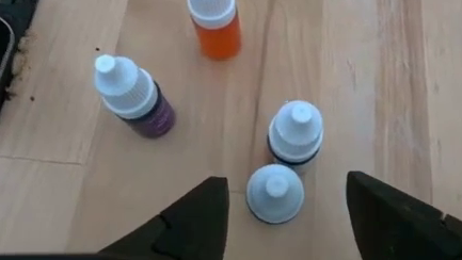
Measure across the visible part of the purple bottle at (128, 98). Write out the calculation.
Real size ~ 1.8 cm
Opposite edges: (116, 114), (149, 74)
Size in pixels = sqrt((149 - 116)**2 + (114 - 74)**2) = 52 px
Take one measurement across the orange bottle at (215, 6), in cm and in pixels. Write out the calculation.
Real size ~ 1.7 cm
Opposite edges: (191, 14), (235, 1)
Size in pixels = sqrt((235 - 191)**2 + (14 - 1)**2) = 46 px
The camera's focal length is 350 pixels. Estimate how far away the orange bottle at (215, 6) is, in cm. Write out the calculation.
Depth = focal length * real size / size in pixels = 350 * 1.7 / 46 = 12.9 cm
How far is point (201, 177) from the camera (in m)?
0.14
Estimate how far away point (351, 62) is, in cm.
15.5
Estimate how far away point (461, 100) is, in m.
0.15
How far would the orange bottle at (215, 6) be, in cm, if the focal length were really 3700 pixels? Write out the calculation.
Depth = focal length * real size / size in pixels = 3700 * 1.7 / 46 = 136.7 cm
